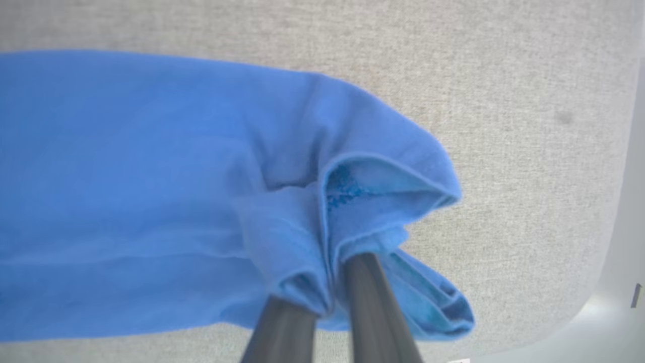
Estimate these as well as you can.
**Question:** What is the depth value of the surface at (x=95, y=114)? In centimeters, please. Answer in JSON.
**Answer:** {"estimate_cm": 10.2}

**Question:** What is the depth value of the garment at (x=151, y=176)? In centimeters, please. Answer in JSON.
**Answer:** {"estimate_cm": 10.8}

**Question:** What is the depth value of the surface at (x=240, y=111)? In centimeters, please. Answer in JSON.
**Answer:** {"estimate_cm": 10.8}

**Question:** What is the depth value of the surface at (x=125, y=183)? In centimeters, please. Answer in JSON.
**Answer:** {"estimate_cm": 10.7}

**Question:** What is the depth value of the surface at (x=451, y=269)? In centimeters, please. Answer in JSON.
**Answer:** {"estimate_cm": 15.0}

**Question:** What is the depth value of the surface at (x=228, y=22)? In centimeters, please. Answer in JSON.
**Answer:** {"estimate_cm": 11.1}

